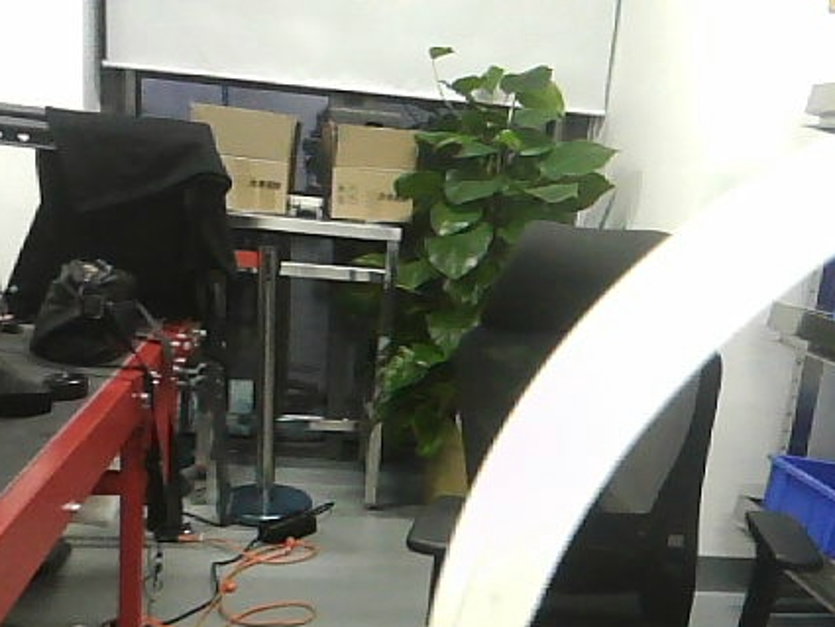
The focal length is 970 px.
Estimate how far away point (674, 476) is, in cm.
172.8
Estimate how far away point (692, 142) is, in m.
2.542
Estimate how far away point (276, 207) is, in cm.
289.6
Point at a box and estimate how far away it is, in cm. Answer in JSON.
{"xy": [254, 138], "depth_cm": 279.1}
